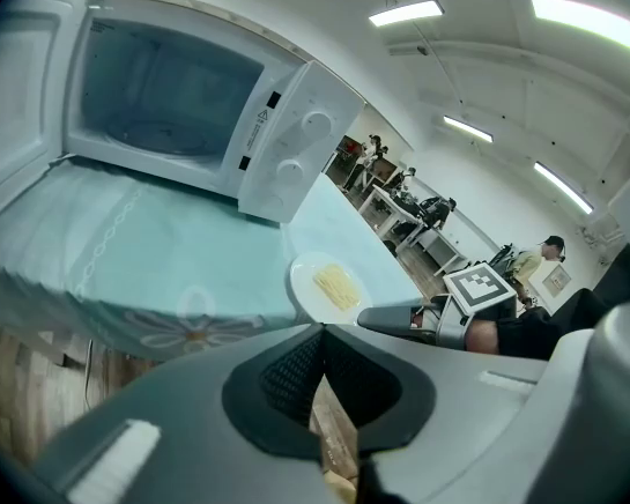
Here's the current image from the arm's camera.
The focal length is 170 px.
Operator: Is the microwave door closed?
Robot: No, it's open
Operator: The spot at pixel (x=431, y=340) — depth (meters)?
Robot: about 0.16 m
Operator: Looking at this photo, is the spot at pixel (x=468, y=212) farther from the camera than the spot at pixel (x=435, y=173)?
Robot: no
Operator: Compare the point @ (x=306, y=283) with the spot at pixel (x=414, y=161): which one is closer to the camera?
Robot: the point @ (x=306, y=283)
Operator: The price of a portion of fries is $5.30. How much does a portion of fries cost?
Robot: A portion of fries costs $5.30.
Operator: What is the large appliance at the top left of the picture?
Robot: A microwave oven
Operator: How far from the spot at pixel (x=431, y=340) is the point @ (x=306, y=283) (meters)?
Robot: about 0.17 m
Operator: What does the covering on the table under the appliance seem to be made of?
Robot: It seems to be made of fabric or a soft plastic sheet.
